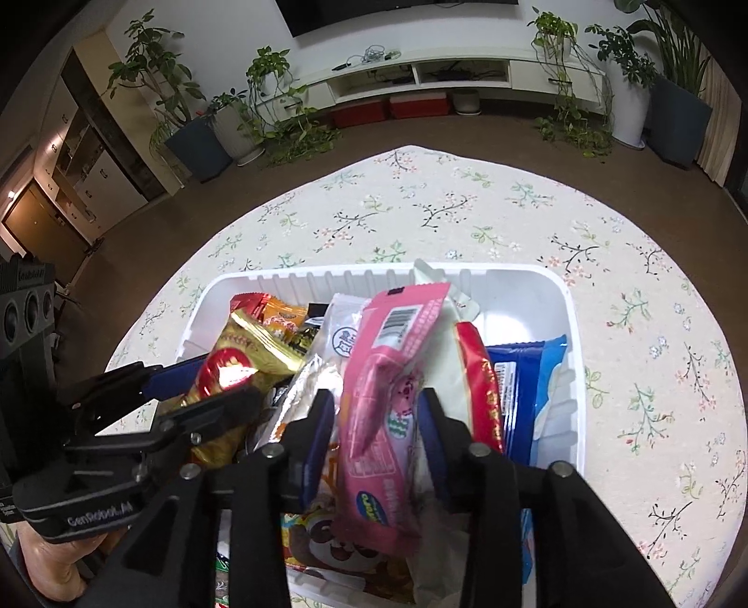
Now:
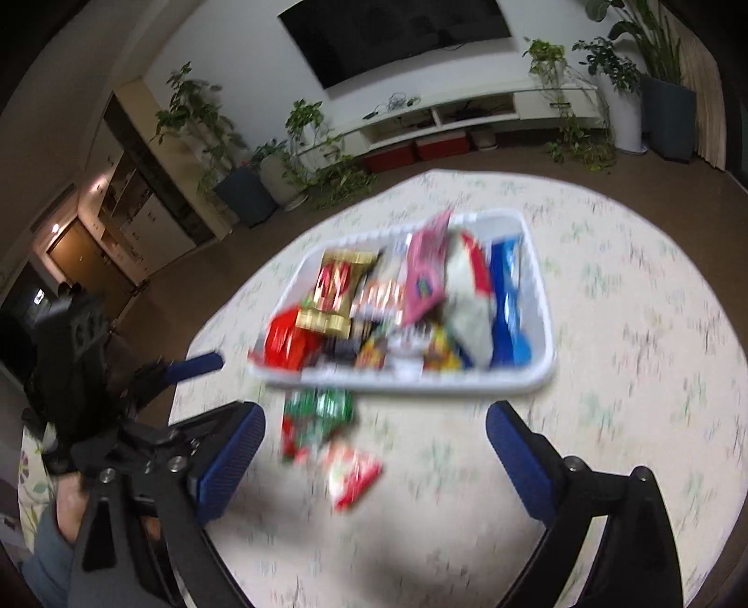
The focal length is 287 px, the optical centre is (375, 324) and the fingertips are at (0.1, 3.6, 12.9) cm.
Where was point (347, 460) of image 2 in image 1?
out of view
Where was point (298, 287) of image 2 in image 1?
[192, 346]
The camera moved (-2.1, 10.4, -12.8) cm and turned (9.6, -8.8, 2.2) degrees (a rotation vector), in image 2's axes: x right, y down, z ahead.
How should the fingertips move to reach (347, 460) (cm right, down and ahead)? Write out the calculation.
Same point in image 1: out of view, so can't triangulate
Estimated depth ≈ 18.6 cm
Right of the camera ≈ -1.9 cm
Down from the camera ≈ 9.5 cm
Offset = (right, down, depth) - fingertips = (-1.9, 9.5, 18.6) - (0.1, 3.6, 12.9) = (-2.0, 5.9, 5.7) cm
Between the fingers? no
